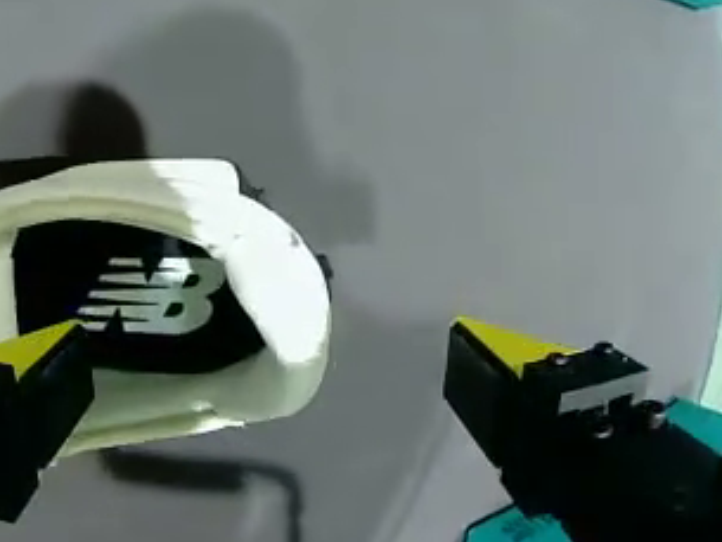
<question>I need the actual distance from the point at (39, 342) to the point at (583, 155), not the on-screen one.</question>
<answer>32.4 centimeters</answer>
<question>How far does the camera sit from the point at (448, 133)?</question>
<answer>26.0 centimeters</answer>
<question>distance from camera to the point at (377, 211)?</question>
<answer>25.1 centimeters</answer>
